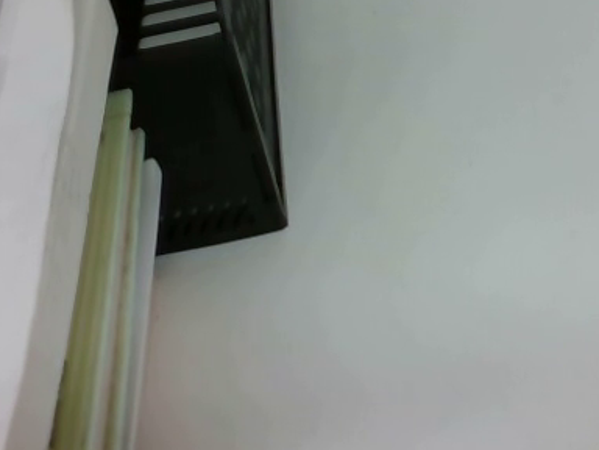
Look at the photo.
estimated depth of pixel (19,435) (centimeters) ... 18.6
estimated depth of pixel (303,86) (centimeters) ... 45.9
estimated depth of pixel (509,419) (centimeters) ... 30.4
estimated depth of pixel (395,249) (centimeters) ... 36.8
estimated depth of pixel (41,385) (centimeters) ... 20.0
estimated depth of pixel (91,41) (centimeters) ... 28.0
